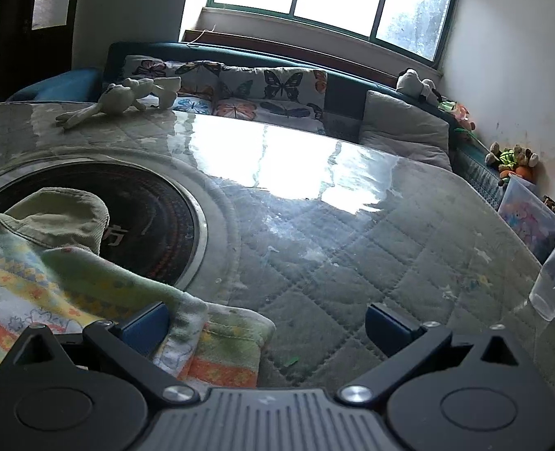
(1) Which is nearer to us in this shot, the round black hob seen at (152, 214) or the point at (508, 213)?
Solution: That's the round black hob seen at (152, 214).
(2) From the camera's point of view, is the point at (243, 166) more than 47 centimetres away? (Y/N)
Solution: N
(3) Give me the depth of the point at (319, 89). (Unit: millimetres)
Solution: I'd say 1568 millimetres.
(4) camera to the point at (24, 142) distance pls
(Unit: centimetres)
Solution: About 29.5 centimetres from the camera.
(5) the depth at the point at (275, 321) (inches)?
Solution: It's about 7.0 inches away.
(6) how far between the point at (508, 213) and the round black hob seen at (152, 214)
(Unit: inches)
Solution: Best guess: 61.7 inches.
